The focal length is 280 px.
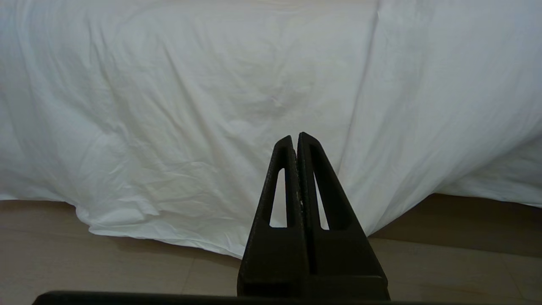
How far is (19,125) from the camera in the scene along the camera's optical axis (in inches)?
23.11

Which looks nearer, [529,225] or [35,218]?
[529,225]

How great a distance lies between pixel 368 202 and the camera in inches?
17.10

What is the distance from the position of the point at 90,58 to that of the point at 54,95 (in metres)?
0.110

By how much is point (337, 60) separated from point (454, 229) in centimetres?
63.1

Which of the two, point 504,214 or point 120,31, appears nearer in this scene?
point 120,31

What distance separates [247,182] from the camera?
50.3 centimetres

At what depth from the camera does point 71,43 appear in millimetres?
503

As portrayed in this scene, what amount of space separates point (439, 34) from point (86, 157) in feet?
2.172

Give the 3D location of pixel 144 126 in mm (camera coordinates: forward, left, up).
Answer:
(498, 232, 56)

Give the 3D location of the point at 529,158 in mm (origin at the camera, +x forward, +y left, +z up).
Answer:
(467, -444, -3)

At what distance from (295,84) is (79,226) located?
799 mm

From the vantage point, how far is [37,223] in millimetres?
840

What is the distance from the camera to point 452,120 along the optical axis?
1.277ft

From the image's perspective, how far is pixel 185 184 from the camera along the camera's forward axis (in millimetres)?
515

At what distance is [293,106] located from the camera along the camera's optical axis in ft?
1.526

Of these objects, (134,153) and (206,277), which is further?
(206,277)
